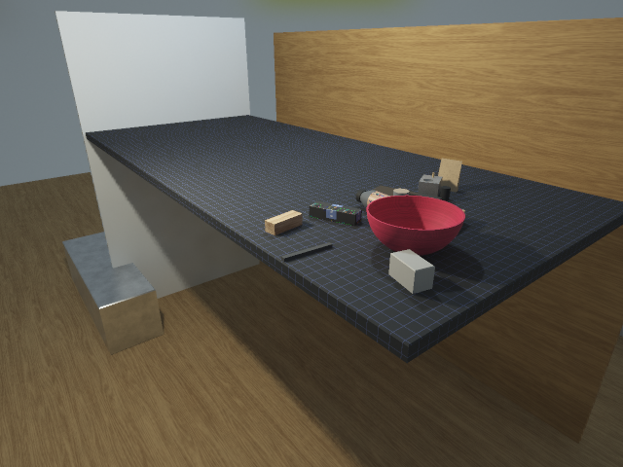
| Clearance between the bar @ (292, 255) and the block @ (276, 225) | 9.8 centimeters |
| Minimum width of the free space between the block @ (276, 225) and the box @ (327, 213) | 4.1 centimeters |
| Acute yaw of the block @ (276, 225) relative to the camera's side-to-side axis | 46° |
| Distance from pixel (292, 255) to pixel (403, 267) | 20.2 centimeters |
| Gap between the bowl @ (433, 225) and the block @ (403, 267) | 1.6 centimeters |
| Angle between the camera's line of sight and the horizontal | 24° |
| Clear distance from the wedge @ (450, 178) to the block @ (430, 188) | 0.9 centimeters |
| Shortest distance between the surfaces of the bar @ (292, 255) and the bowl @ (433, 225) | 7.8 centimeters |
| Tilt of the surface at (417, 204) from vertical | 15° |
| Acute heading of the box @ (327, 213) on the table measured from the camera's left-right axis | 29° |
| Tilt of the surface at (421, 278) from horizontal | 90° |
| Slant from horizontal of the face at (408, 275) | 90° |
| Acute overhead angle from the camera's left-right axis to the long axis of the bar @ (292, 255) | 33° |
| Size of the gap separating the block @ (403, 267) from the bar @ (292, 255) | 13.8 centimeters |
